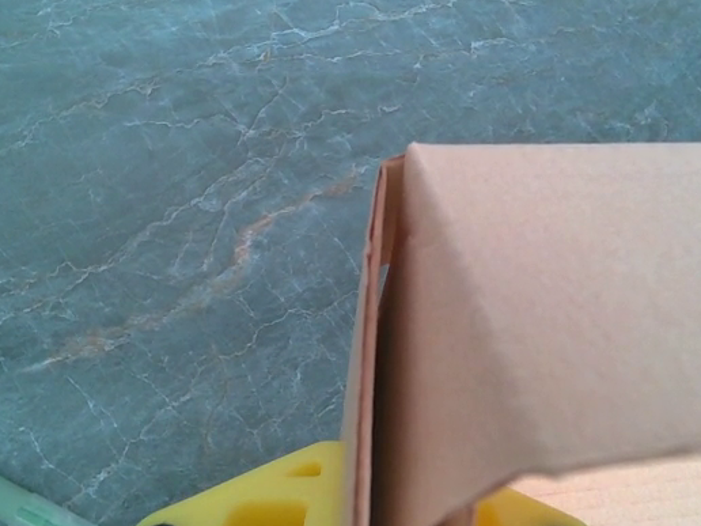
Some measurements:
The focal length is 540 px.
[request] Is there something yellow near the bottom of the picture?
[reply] Yes, there is something yellow at the bottom.
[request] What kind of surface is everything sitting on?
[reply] A blue-grey, marble-look surface with pale veins
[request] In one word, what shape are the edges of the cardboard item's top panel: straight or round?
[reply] Straight
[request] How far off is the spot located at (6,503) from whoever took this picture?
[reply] 17.8 centimeters
